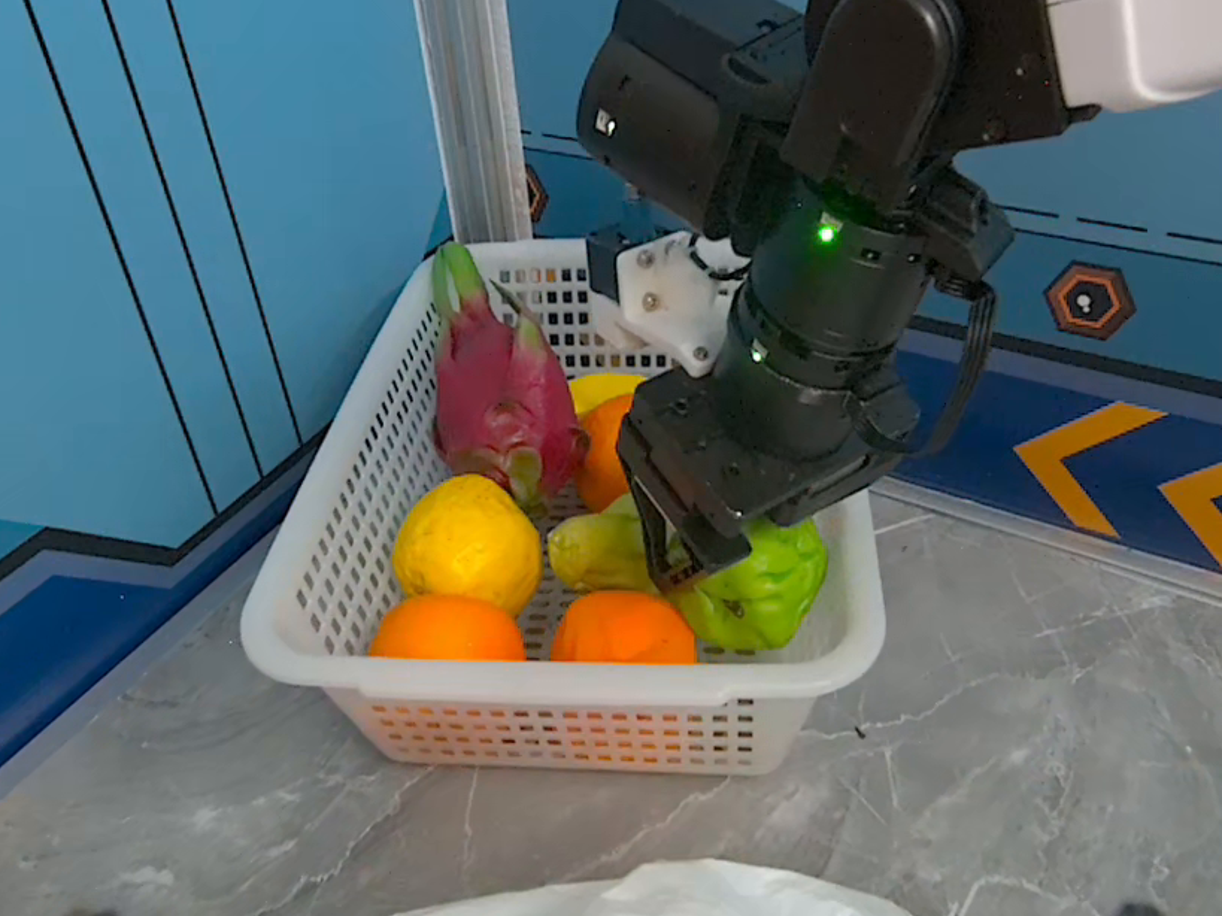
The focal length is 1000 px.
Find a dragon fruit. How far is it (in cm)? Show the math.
Position in the image: (512, 433)
Edges: (437, 398), (555, 357)
Apparent span = sqrt((555 - 437)**2 + (398 - 357)**2) = 125 px
True span ~ 7.0 cm
Distance from the camera = focal length * true span / apparent span = 1000 * 7.0 / 125 = 56.0 cm
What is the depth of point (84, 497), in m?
0.537
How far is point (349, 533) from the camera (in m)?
0.494
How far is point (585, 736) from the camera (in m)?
0.435
